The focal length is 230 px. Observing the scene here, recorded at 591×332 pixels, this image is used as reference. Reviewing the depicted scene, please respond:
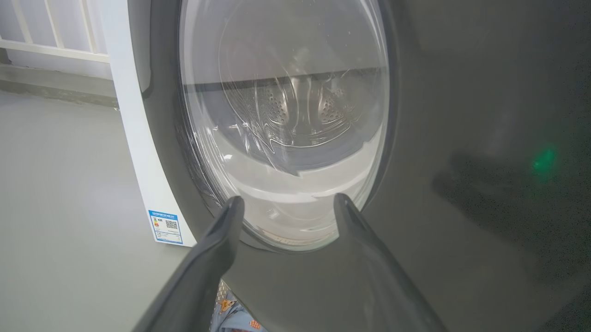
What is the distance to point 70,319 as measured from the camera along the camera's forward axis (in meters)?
0.400

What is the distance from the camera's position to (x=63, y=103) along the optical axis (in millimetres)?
1109

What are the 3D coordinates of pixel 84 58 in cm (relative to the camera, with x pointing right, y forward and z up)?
(-105.3, 108.7, 50.8)

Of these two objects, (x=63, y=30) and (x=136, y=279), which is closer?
(x=136, y=279)

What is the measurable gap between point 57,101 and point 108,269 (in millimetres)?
1163

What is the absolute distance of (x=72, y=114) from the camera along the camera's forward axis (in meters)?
1.038

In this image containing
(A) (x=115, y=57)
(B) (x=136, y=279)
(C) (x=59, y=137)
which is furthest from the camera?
(C) (x=59, y=137)

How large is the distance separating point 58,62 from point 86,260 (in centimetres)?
122.0

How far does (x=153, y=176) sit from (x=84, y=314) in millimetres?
301

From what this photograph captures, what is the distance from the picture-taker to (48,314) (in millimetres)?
397

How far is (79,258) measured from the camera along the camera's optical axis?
1.637ft

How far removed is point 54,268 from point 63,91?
1.063 meters

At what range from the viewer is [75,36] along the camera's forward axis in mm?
1028

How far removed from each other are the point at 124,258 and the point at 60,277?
12.2cm

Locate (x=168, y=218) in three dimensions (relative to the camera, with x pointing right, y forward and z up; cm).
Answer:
(-27.9, 49.9, -13.1)

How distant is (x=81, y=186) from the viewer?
0.681 metres

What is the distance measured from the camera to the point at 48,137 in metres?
0.856

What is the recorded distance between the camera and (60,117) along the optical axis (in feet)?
3.274

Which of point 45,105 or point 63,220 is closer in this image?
point 63,220

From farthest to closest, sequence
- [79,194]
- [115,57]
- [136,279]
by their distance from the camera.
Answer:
[79,194]
[136,279]
[115,57]

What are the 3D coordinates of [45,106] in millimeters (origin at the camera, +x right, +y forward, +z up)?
(-1223, 1054, 260)

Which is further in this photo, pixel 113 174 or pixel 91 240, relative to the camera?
pixel 113 174

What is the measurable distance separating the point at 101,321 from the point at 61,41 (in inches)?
53.06
